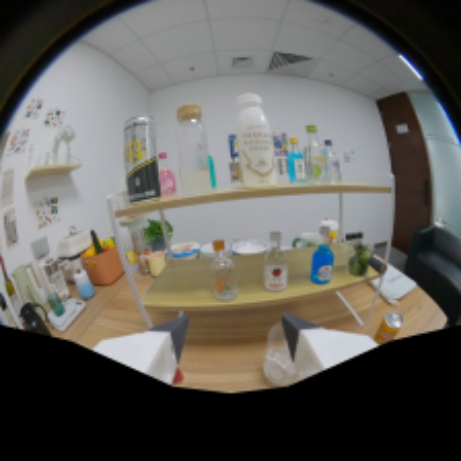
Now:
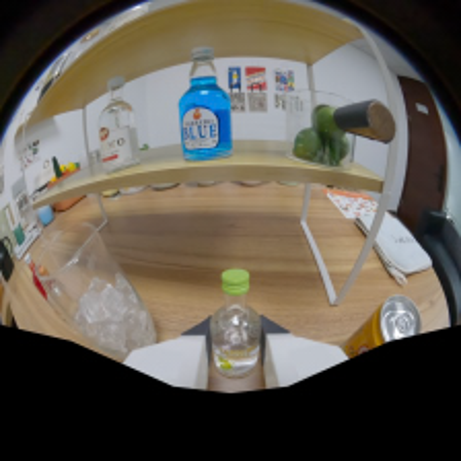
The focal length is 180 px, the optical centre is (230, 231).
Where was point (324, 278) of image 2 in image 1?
[354, 315]
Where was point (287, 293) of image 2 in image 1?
[341, 328]
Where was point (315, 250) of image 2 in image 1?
[347, 303]
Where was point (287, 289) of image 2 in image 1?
[340, 326]
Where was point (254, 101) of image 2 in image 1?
hidden
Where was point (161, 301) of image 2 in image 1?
hidden
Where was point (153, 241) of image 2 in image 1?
[248, 319]
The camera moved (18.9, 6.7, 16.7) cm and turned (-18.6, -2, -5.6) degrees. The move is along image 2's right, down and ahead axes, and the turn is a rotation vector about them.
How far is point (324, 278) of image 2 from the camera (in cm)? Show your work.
Same point in image 1: (354, 315)
Lens distortion: too large to triangulate
Depth ≈ 21.8 cm
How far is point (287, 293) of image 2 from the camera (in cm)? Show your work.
Same point in image 1: (341, 328)
Lens distortion: too large to triangulate
Depth ≈ 21.0 cm
